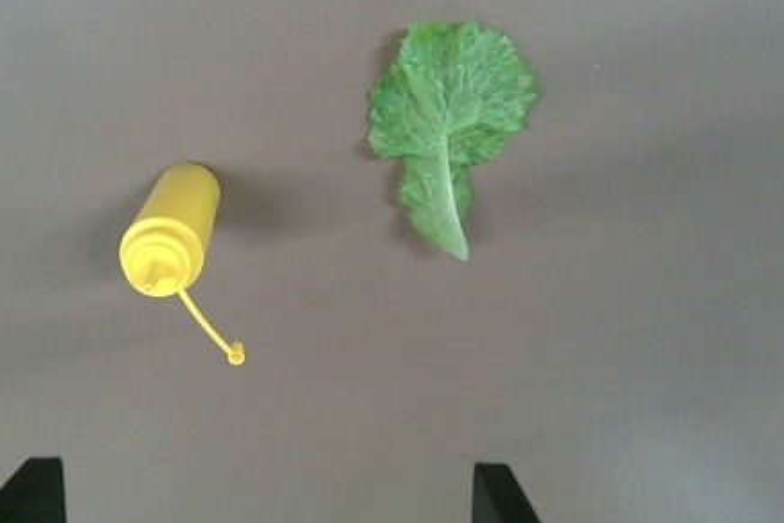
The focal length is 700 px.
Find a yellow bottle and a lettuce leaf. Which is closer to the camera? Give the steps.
Yellow bottle: pixel (166, 239), depth ≈ 38.5 cm
Lettuce leaf: pixel (454, 96), depth ≈ 49.4 cm
Compare the depths: 38.5 < 49.4
Closer to the camera: yellow bottle
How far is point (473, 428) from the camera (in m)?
0.617
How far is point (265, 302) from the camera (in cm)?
56.3
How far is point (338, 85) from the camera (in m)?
0.508
